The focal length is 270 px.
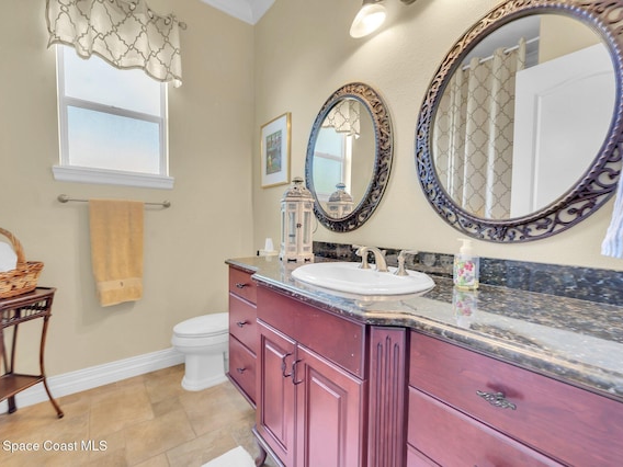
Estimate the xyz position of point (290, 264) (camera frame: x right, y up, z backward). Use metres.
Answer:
(-0.11, -0.16, -1.42)

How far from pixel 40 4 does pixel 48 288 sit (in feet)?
5.45

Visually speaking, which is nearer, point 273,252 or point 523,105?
point 523,105

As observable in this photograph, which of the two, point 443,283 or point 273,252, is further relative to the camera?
point 273,252

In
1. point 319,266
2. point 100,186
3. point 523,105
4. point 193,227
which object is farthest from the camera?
point 193,227

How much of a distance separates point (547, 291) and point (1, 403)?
272 cm

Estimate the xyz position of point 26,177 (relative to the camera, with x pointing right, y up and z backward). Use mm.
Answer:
(-1671, 331, -1585)

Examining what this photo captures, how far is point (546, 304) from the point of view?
30.0 inches

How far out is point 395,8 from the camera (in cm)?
129

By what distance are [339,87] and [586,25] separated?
1.05m

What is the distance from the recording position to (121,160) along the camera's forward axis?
191 cm

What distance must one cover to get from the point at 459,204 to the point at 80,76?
2360mm

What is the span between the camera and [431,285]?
912 millimetres

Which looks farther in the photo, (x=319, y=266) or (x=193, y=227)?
(x=193, y=227)

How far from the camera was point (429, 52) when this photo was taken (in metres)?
1.17

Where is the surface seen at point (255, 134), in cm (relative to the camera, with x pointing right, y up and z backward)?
(-51, 89, -244)

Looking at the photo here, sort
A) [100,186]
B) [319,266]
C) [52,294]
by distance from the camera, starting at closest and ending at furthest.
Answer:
[319,266]
[52,294]
[100,186]

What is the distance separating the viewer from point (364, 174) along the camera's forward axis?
144cm

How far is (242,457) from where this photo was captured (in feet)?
4.21

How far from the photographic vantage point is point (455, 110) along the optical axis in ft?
3.58

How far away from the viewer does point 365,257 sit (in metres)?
1.15

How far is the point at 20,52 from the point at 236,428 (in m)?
2.45

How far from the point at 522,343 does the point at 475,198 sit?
2.14 ft
